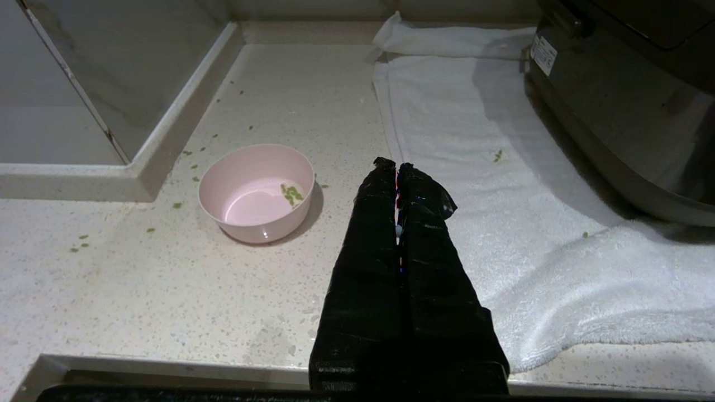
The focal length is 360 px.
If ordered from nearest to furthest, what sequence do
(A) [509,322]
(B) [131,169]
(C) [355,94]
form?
(A) [509,322] < (B) [131,169] < (C) [355,94]

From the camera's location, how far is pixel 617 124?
1.118ft

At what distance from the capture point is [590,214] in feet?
1.250

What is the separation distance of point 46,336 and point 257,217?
20.9cm

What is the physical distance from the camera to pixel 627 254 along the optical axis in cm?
34.3

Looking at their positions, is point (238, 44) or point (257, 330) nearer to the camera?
point (257, 330)

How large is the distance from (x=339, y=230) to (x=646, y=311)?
11.08 inches

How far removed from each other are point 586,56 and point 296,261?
0.358 metres

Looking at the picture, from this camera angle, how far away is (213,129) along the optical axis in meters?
0.505

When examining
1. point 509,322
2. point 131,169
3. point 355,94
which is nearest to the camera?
point 509,322

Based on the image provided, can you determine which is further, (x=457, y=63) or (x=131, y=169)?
(x=457, y=63)

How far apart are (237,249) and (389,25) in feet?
1.475

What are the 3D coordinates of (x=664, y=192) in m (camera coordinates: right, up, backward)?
(0.266, 0.014, -0.314)

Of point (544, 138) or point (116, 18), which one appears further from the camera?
point (544, 138)

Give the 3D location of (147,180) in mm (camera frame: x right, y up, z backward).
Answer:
(-232, 30, -408)

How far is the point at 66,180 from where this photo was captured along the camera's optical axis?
408 mm

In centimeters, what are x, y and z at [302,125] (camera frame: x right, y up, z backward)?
(-7.4, 11.4, -51.0)

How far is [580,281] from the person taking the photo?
1.070ft

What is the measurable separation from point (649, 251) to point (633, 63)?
173 millimetres

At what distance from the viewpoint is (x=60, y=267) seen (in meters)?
0.371

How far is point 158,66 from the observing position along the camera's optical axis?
1.464ft

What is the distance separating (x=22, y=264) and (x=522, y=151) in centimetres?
56.7

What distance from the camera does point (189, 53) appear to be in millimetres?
515
